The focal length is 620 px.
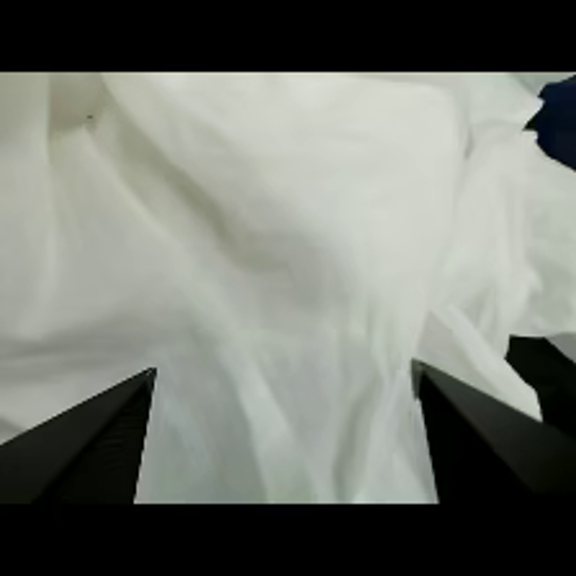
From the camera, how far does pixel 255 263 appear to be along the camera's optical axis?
0.233 metres

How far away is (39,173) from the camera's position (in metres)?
0.214

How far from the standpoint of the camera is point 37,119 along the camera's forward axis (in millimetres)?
213

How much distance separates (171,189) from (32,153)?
4.9 cm

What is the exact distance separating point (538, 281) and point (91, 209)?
193 mm

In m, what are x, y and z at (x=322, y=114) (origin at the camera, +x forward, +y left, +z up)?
(0.247, -0.021, 0.073)

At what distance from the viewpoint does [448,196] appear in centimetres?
26.2

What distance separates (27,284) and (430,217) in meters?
0.159

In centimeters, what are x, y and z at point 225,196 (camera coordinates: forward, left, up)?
(22.8, 1.6, 3.7)

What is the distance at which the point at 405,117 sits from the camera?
260 millimetres

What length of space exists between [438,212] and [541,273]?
0.059m

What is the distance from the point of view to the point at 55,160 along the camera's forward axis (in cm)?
21.7

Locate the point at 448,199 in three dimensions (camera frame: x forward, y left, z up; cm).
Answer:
(26.2, -7.6, 4.2)

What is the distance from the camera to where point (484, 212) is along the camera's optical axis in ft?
0.888

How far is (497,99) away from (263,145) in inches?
4.57

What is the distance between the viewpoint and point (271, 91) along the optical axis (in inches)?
9.44

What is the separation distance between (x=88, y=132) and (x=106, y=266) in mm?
50

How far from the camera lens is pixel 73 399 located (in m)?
0.218
